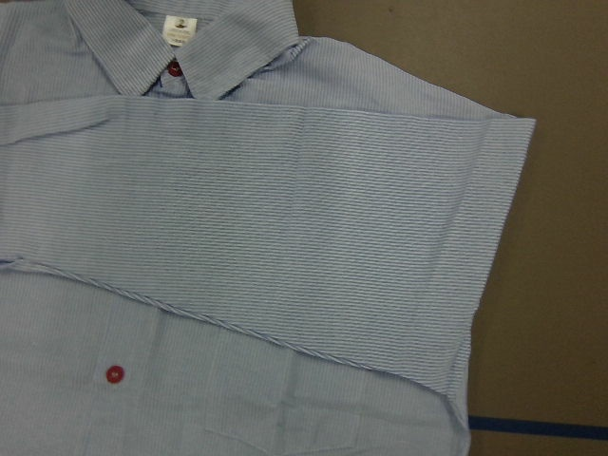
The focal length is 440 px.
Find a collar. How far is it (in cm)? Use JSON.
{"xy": [250, 32], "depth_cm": 34.5}
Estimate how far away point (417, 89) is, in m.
0.356
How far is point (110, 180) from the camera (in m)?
0.341
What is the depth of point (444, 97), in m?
0.355
